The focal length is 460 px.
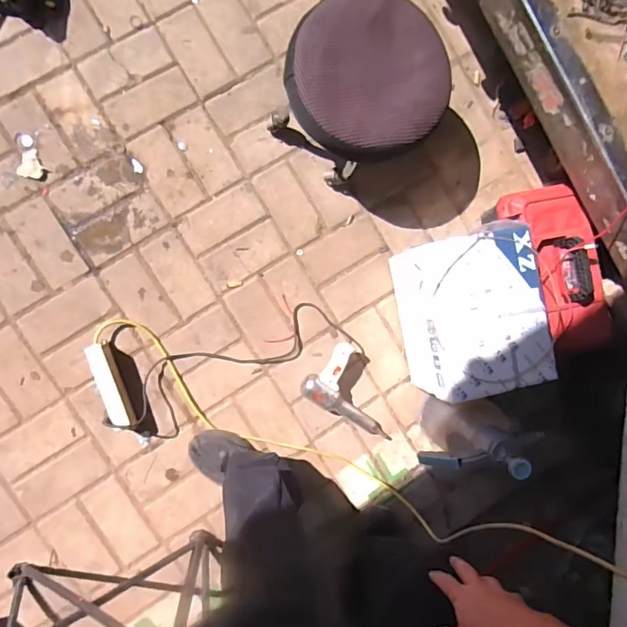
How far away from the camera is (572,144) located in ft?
2.890

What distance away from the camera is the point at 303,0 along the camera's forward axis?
1.021 meters

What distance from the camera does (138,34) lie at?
100.5 cm

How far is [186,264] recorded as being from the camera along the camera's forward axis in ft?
3.356

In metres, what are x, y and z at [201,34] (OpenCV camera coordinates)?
(-0.248, -0.618, 1.021)

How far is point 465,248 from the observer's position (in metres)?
0.860

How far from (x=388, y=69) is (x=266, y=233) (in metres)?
0.413

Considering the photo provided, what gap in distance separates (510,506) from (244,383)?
70.7 centimetres

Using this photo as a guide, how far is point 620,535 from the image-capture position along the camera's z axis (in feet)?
2.648

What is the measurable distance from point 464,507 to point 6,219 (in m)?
1.225

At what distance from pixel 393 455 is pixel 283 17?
3.396ft

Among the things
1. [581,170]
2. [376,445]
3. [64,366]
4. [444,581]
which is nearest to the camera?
[444,581]

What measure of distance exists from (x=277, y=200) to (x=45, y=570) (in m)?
0.938

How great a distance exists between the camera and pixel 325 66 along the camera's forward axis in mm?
853

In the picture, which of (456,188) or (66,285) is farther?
(456,188)

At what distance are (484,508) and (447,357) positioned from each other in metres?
0.494

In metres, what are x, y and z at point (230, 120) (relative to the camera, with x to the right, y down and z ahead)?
(-0.187, -0.434, 1.039)

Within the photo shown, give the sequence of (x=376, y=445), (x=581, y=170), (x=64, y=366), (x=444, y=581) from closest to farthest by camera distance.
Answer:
(x=444, y=581)
(x=581, y=170)
(x=64, y=366)
(x=376, y=445)

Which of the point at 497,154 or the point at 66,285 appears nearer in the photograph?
the point at 66,285

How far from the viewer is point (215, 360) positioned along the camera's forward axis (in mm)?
1040

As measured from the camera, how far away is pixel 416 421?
109.2cm

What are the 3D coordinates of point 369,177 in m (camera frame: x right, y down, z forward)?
(0.128, -0.312, 1.059)
